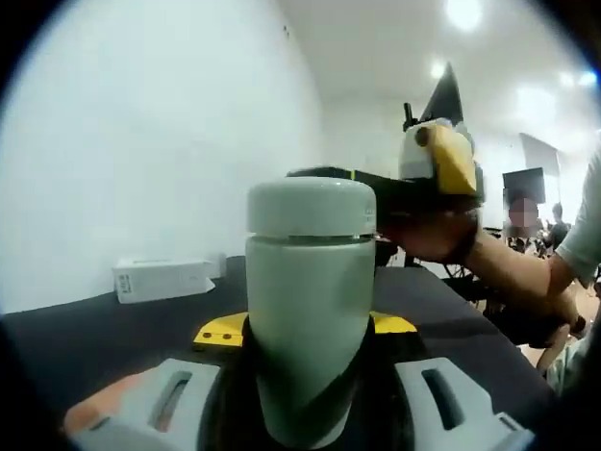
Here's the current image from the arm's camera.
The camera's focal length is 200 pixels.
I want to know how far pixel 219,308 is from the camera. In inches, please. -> 11.7 inches.
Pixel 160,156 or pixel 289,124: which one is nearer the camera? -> Pixel 160,156.
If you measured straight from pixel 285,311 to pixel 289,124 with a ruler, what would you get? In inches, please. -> 54.1 inches.
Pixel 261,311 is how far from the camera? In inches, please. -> 3.0 inches.
